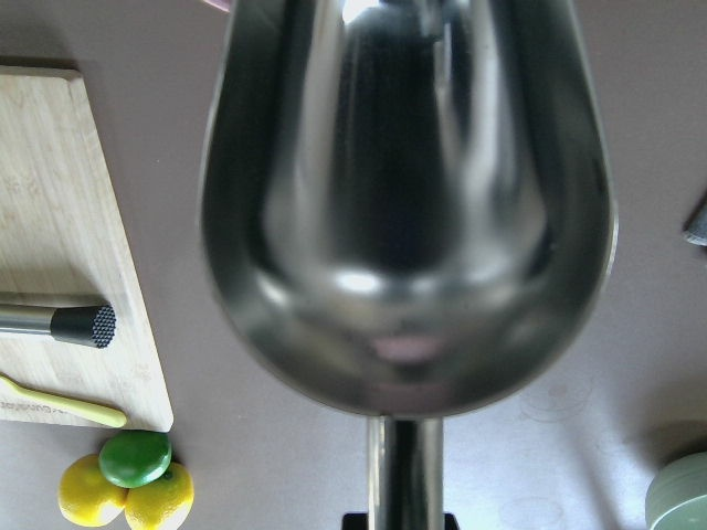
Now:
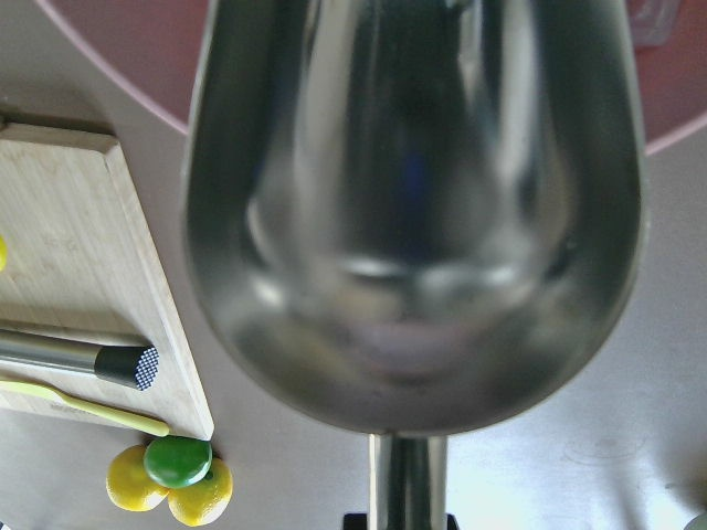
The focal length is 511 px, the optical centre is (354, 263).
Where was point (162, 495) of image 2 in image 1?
[119, 506]
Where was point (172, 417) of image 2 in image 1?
[130, 404]
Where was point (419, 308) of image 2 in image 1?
moved
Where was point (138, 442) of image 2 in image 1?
[92, 450]
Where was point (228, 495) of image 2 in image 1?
[188, 500]
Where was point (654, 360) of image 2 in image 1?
hidden
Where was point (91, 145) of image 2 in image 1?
[56, 74]
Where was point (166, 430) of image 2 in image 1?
[123, 419]
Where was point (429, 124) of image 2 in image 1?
moved
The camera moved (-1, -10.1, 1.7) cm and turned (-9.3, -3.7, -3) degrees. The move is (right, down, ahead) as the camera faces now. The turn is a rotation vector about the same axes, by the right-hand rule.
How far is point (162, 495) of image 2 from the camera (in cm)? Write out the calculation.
Match in image 1: (119, 506)
Lens distortion: small
With the camera's turn undone = (119, 506) rotated by (9.3, 3.7, 3) degrees = (161, 395)
Parallax in y = 395 - 495 = -100 px
Pixels from centre = 395 - 263 = 132 px
Depth = (focal length · move down - pixels from centre · move ahead) / parallax = (511 · (-10.1) - 132 · 1.7) / (-100) = (-5161.1 - 224.4) / (-100) = -5385.5 / (-100) = 53.9 cm
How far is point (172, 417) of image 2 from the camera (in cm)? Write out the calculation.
Match in image 1: (130, 404)
Lens distortion: small
With the camera's turn undone = (130, 404) rotated by (9.3, 3.7, 3) degrees = (169, 305)
Parallax in y = 305 - 417 = -112 px
Pixels from centre = 305 - 263 = 42 px
Depth = (focal length · move down - pixels from centre · move ahead) / parallax = (511 · (-10.1) - 42 · 1.7) / (-112) = (-5161.1 - 71.4) / (-112) = -5232.5 / (-112) = 46.7 cm
